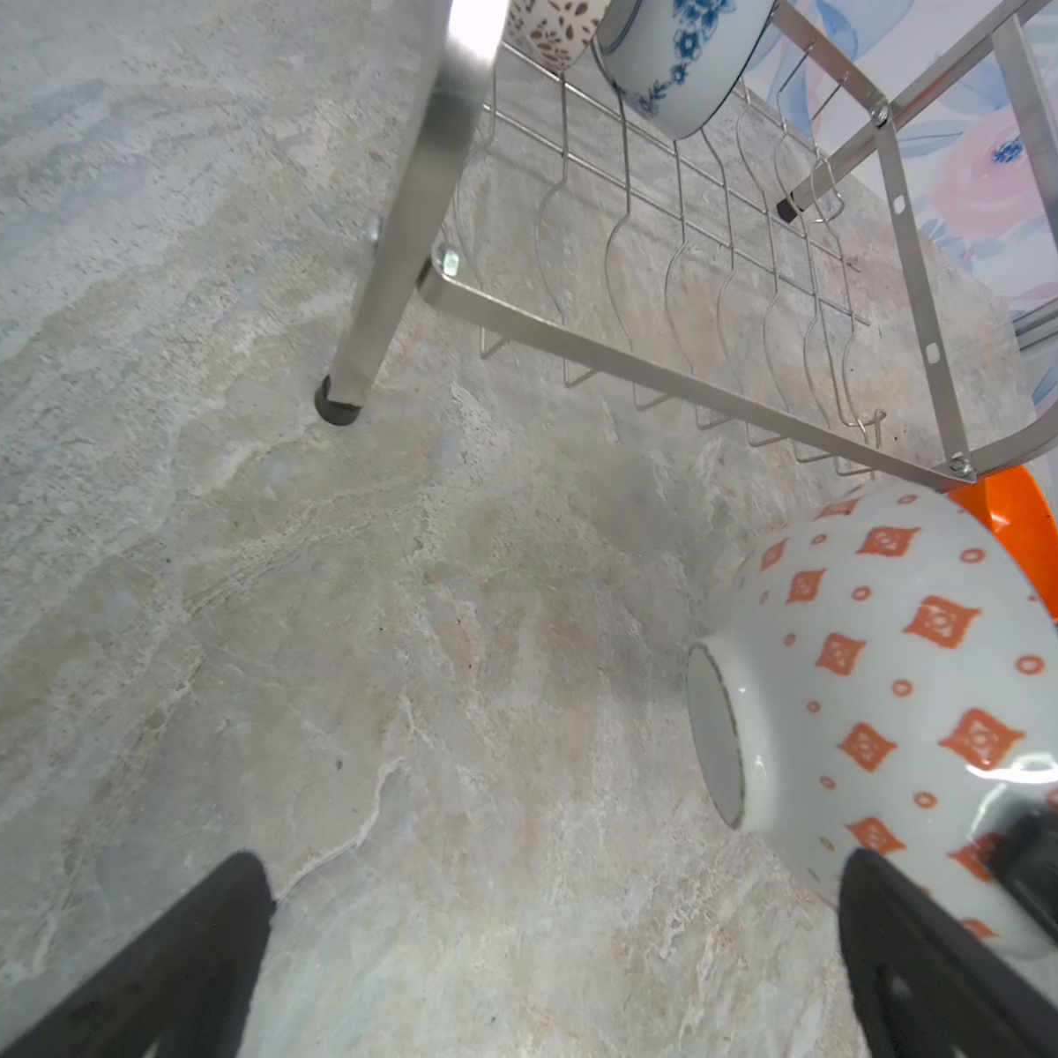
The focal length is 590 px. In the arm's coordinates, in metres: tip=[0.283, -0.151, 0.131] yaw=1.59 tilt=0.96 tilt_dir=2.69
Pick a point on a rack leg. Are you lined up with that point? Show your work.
Rack leg: pixel (459, 63)
Spot straight below the gripper: (357, 823)
Error right in the picture ≈ -0.030 m (measured in the arm's xy plane; from this camera angle, the point appears right of the landing spot)
Error up in the picture ≈ 0.137 m
Picture right, in the arm's axes = (cos(yaw), sin(yaw)) = (cos(1.59), sin(1.59)) = (-0.019, 1.000)
Picture up, in the arm's axes = (-sin(yaw), cos(yaw)) = (-1.000, -0.019)
Move = error right · picture right + error up · picture up = -0.030 · (-0.019, 1.000) + 0.137 · (-1.000, -0.019) = (-0.136, -0.033) m
Target = tip + move = (0.283, -0.151) + (-0.136, -0.033) = (0.147, -0.184) m
Length of the move = √((-0.136)² + (-0.033)²) = 0.140 m
Lined up (within 0.02 m)? 0.140 ≥ 0.02, so no
